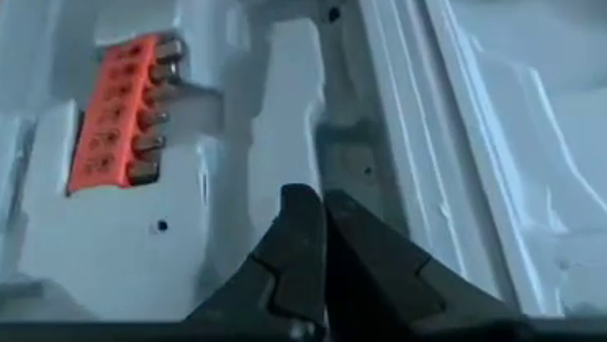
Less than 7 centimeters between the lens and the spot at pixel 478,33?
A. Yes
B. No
B. No
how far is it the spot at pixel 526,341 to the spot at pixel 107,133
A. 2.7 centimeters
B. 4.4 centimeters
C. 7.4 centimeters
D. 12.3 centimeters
D. 12.3 centimeters
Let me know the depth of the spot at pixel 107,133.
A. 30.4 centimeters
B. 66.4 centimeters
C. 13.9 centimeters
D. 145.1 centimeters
C. 13.9 centimeters
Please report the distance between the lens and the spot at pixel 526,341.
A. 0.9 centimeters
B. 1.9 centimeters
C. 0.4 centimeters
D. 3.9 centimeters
D. 3.9 centimeters
